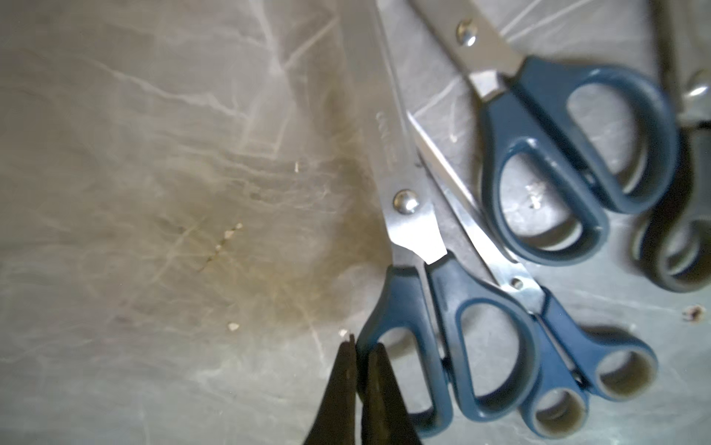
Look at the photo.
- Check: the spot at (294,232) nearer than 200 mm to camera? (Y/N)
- Y
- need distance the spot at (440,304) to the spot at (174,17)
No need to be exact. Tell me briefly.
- I get 122 mm.
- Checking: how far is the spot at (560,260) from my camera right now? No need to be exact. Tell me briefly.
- Roughly 97 mm.
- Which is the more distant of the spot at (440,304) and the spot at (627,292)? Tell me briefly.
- I'd go with the spot at (627,292).
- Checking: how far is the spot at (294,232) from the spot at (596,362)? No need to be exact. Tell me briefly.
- I'd say 147 mm.
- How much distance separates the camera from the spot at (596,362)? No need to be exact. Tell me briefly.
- Roughly 114 mm.
